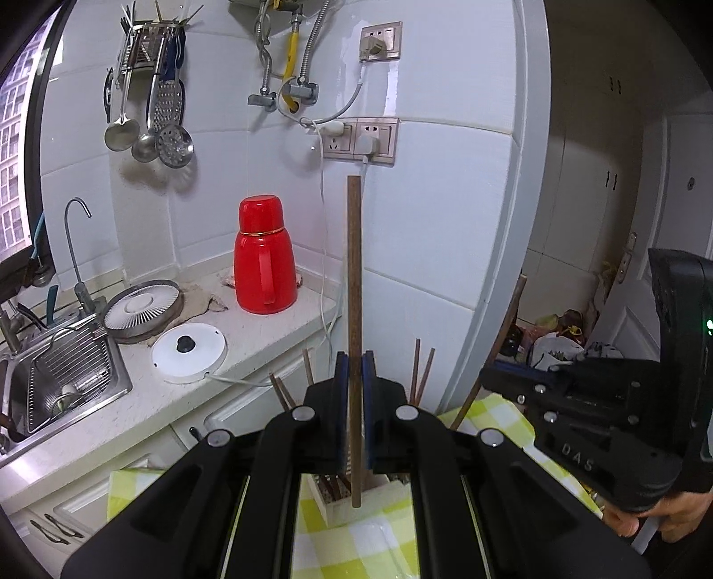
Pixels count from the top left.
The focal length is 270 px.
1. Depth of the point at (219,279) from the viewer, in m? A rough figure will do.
Approx. 0.67 meters.
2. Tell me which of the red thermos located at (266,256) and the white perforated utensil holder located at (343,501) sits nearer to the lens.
The white perforated utensil holder.
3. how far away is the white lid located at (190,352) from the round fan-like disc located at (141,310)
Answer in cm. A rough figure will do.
Approx. 20 centimeters.
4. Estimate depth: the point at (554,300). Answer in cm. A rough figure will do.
Approx. 180 centimeters.
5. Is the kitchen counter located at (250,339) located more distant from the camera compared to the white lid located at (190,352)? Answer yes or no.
Yes.
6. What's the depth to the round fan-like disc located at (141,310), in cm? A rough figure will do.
Approx. 46 centimeters.
